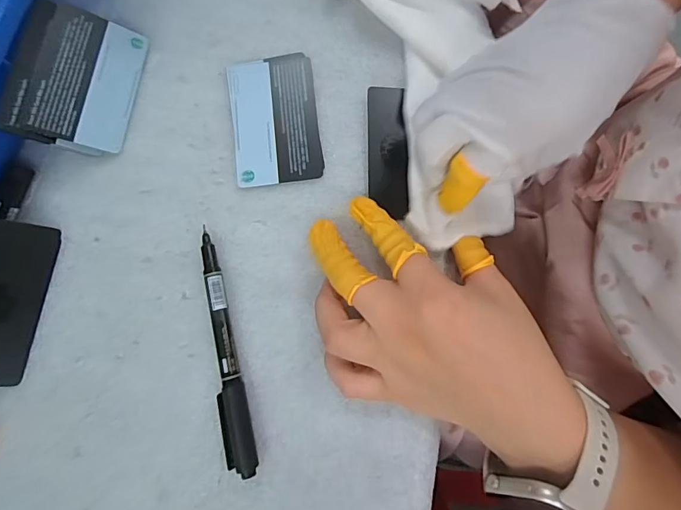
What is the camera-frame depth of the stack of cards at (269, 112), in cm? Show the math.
Edges: (264, 59), (281, 184)
True span across the line of sight ≈ 8.2 cm
Apparent span = √((281 − 264)² + (184 − 59)²) = 126 px
Focal length ≈ 430 px
Distance from the camera = focal length × true span / apparent span = 430 × 8.2 / 126 = 28.0 cm
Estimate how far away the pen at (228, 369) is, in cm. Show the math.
Edges: (204, 229), (248, 478)
True span across the line of sight ≈ 14.1 cm
Apparent span = √((248 − 204)² + (478 − 229)²) = 253 px
Distance from the camera = focal length × true span / apparent span = 430 × 14.1 / 253 = 24.0 cm
